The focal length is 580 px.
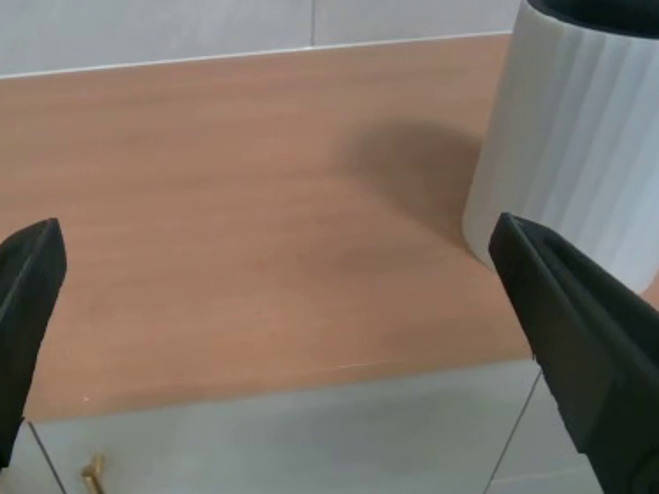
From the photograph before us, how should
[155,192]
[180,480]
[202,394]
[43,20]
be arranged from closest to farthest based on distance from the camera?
[202,394] < [180,480] < [155,192] < [43,20]

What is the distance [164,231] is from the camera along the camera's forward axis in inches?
20.09

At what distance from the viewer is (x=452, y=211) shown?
566 millimetres

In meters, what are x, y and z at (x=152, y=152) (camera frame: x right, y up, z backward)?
(-0.202, 0.108, -0.628)

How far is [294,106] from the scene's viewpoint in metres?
0.744

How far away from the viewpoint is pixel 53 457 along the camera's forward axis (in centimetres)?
39.6

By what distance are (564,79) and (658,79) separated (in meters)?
0.049

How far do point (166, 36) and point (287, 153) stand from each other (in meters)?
0.335

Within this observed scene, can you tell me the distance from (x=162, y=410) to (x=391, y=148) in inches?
16.12

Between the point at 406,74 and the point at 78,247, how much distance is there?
547 millimetres

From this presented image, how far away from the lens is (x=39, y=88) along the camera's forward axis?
75.4cm

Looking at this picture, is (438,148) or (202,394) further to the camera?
(438,148)

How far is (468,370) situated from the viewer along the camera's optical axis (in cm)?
43.2

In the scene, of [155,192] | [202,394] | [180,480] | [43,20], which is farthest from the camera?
[43,20]

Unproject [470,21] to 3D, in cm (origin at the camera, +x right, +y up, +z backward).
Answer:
(21.8, 35.5, -95.0)

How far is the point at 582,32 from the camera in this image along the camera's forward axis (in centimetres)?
37.2

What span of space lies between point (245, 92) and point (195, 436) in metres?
0.501

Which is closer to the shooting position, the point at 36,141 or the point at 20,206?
the point at 20,206

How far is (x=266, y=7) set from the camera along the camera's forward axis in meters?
0.841

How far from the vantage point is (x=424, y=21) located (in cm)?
92.5

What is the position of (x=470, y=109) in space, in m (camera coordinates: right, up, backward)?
(0.173, 0.171, -0.752)

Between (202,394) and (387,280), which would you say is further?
(387,280)

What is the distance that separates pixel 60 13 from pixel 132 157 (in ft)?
1.015
